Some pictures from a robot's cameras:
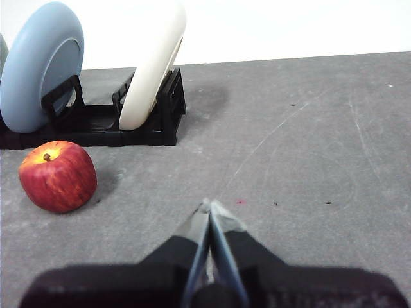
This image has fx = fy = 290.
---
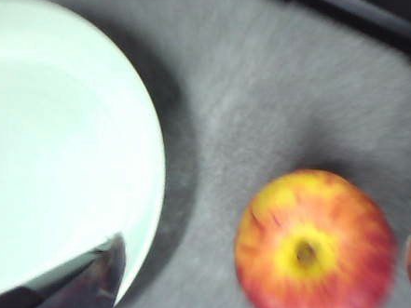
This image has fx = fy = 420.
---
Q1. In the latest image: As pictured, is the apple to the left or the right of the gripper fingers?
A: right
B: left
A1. A

